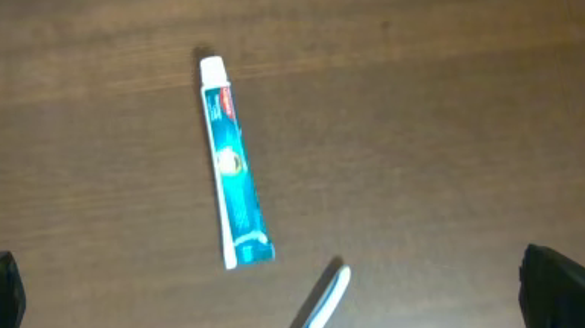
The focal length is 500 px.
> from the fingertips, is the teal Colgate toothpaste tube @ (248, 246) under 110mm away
no
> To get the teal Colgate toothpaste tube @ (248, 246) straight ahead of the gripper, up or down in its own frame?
down
